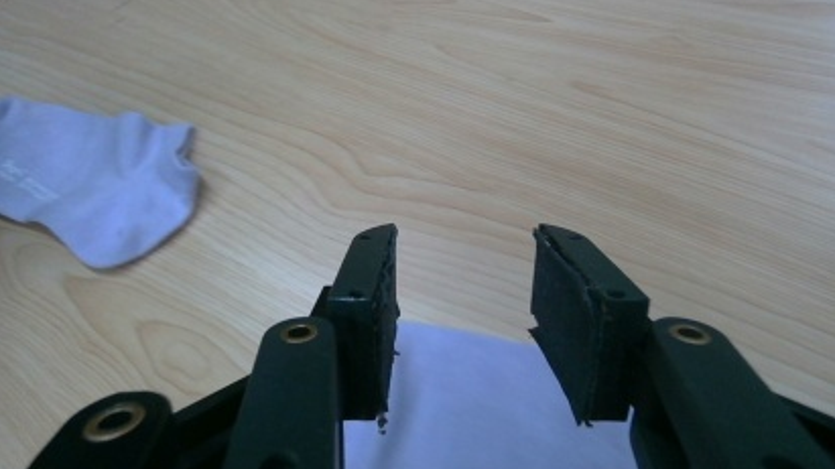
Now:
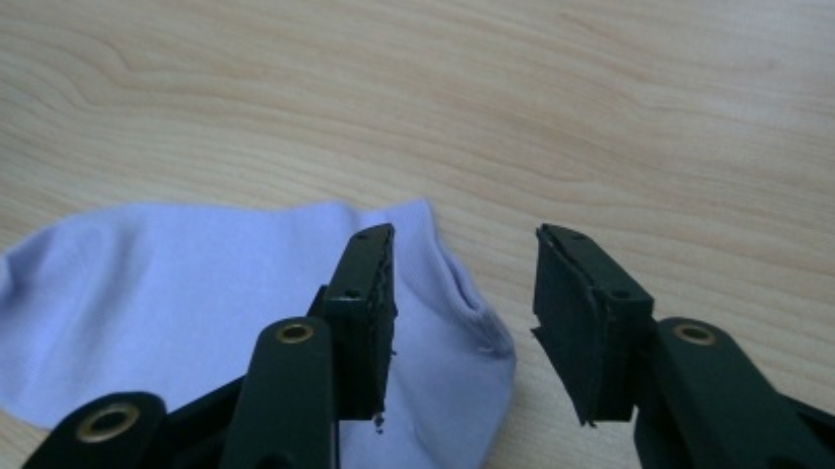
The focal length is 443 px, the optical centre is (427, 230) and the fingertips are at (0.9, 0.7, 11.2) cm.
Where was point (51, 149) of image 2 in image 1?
[305, 252]
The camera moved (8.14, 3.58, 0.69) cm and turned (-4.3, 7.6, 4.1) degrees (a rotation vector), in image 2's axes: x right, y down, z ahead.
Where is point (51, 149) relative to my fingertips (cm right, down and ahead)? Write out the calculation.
In image 1: (305, 252)
Lens distortion: small
Without the rotation = (305, 252) rotated by (4.3, -7.6, -4.1) degrees = (240, 230)
Disparity in x = 240 − 51 = 189 px
Pixels from centre = 240 − 427 = -187 px
Depth = (focal length × move right − pixels from centre × move ahead) ÷ disparity = (443 × 8.14 − (-187) × 0.69) ÷ 189 = (3606.02 − (-129.03)) ÷ 189 = 3735.05 ÷ 189 = 19.8 cm
Right of the camera ≈ -17.0 cm
Down from the camera ≈ -3.7 cm
Offset = (right, down, depth) − fingertips = (-17.0, -3.7, 19.8) − (0.9, 0.7, 11.2) = (-17.9, -4.4, 8.6) cm
Would the fingertips close on that exact spot? no
